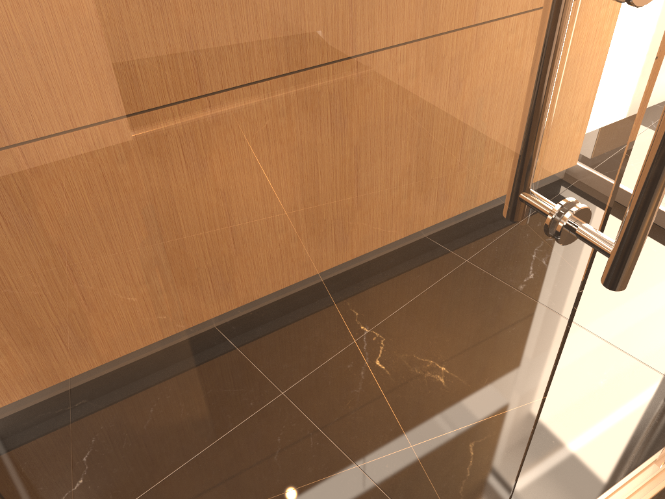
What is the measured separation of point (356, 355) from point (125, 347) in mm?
220

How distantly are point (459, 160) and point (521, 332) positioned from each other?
0.31 meters

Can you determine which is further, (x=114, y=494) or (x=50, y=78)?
(x=114, y=494)

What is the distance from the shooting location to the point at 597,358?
2036 mm

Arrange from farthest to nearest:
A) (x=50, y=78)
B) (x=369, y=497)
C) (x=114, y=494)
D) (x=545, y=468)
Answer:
(x=545, y=468)
(x=369, y=497)
(x=114, y=494)
(x=50, y=78)

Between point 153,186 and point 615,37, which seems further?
point 615,37

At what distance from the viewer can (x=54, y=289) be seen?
0.33 metres

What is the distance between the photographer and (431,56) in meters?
0.38

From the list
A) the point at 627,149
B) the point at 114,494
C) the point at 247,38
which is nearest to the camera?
the point at 247,38

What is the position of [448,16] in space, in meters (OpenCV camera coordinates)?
(0.07, -0.15, 0.37)

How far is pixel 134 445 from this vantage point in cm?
43

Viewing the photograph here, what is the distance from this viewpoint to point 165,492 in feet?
1.60

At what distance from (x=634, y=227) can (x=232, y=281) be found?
370 mm

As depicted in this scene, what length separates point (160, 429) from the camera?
44 centimetres

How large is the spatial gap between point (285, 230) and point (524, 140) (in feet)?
0.74

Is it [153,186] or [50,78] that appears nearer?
[50,78]

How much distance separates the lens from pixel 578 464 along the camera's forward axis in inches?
68.2

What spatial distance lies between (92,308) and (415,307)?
0.29 m

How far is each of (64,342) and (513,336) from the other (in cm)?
50

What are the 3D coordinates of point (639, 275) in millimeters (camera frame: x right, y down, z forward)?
(1260, 105, 2365)

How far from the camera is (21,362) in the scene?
34 centimetres

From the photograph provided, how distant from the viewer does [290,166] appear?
0.37 metres

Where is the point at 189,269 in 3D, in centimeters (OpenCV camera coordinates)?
(-9, 1, 37)
